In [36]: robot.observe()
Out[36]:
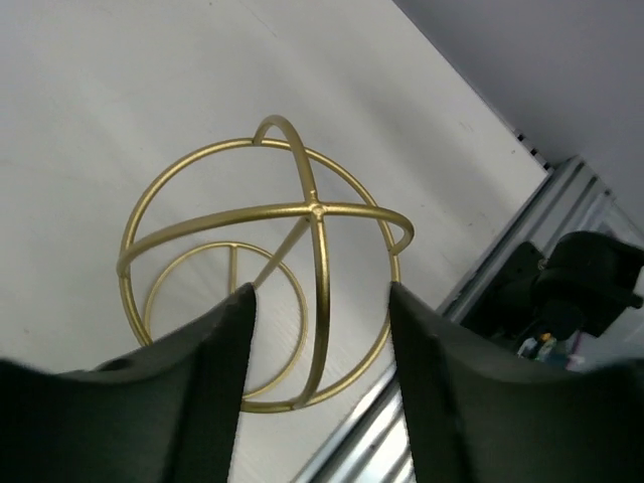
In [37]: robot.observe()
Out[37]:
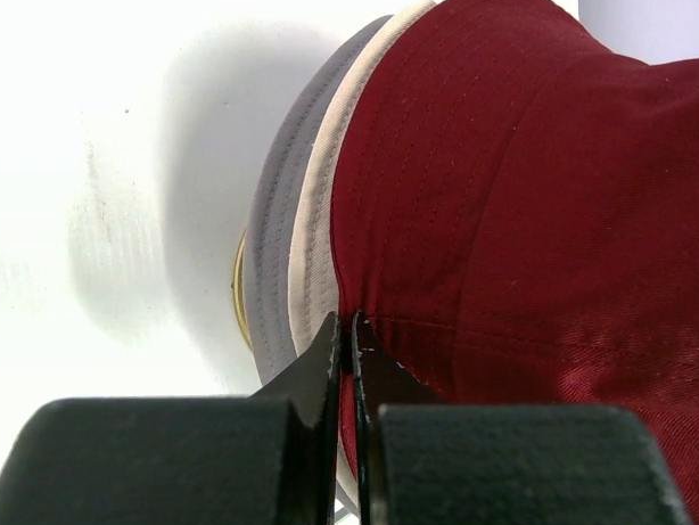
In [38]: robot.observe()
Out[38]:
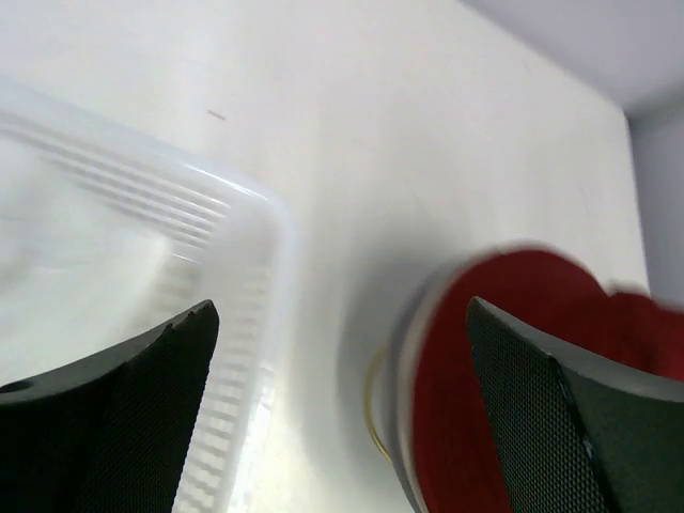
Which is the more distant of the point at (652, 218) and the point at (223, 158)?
point at (652, 218)
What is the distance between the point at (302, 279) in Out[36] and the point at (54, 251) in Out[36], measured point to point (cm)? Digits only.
22.1
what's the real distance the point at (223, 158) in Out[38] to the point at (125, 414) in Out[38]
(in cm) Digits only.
33.7
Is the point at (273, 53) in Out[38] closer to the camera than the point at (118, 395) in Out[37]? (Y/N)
N
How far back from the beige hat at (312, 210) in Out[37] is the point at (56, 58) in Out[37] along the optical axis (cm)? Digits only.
5.2
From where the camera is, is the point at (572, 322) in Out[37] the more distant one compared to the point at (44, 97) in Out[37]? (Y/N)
N
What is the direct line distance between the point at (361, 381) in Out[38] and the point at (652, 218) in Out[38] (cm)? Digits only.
72.2
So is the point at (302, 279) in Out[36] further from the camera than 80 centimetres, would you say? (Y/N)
N
